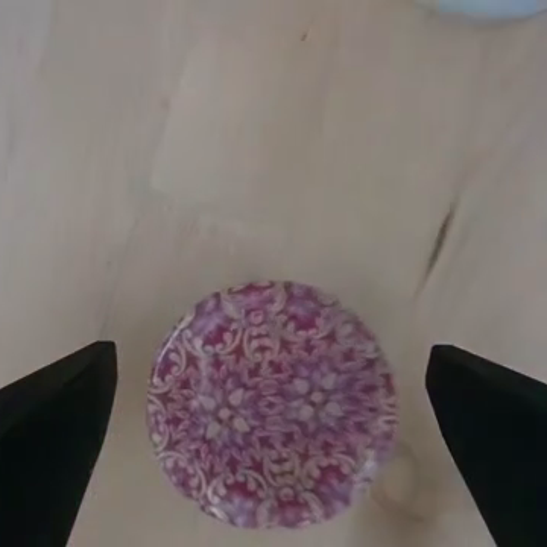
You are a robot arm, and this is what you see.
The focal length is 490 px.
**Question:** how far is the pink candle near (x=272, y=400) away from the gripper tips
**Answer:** 9 millimetres

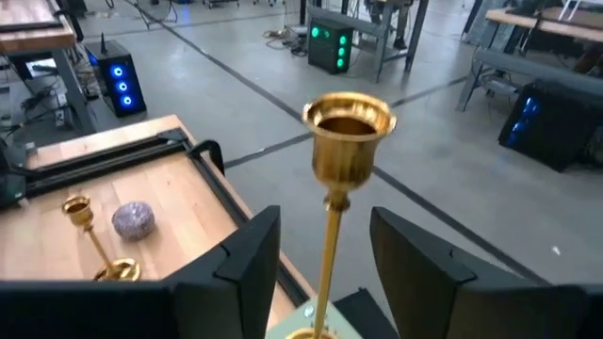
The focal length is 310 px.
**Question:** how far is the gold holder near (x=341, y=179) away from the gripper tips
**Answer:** 16 millimetres

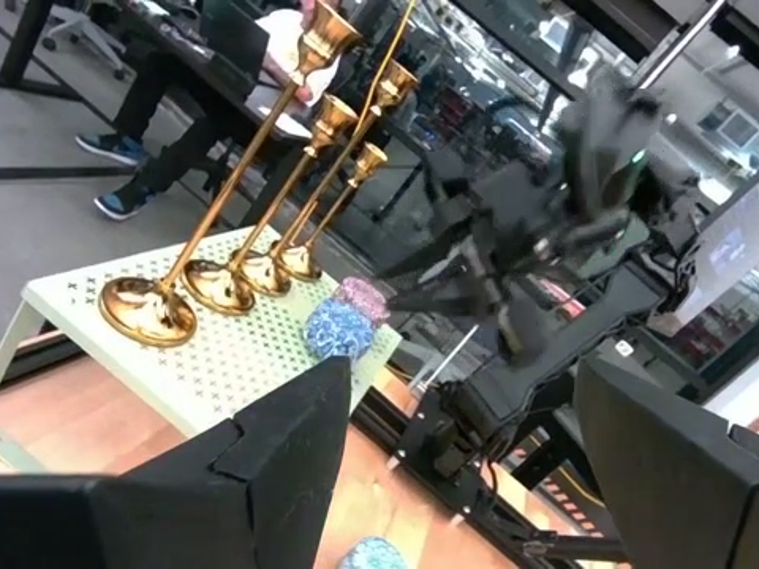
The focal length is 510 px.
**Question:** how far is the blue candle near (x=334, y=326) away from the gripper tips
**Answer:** 364 millimetres

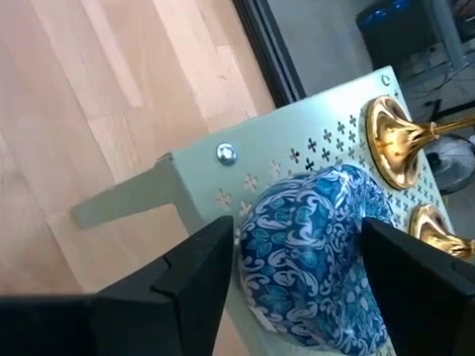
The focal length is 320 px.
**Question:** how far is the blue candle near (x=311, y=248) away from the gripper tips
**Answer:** 18 millimetres

